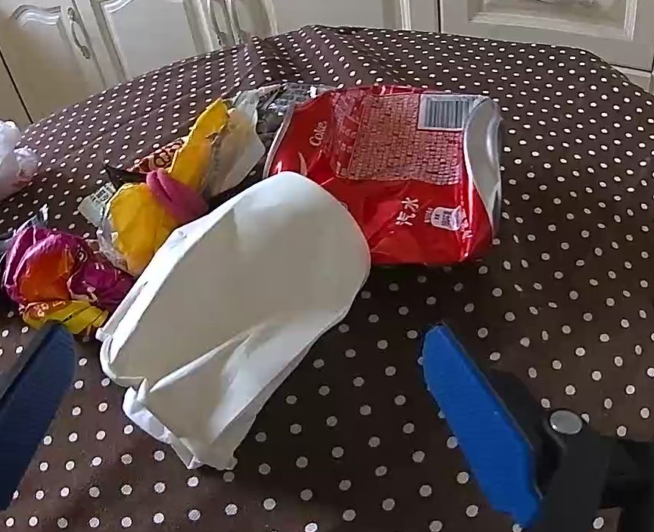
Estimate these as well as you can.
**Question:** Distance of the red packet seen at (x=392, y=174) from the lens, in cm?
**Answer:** ~18.4 cm

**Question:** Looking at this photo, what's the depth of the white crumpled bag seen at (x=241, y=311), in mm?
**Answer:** ~134 mm

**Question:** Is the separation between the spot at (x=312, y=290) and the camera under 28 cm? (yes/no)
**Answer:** Yes

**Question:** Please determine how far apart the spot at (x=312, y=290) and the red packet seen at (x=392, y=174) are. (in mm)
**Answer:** ~68 mm

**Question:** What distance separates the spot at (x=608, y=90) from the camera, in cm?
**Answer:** ~25.5 cm

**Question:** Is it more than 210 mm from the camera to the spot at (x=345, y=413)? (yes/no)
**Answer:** No

